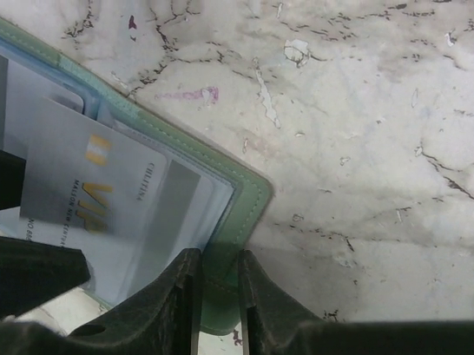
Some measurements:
Query: How far away from the fingertips is the card holder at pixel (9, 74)? Reply in plain English.
Result: The Euclidean distance from the gripper fingertips to the card holder is 124 millimeters.
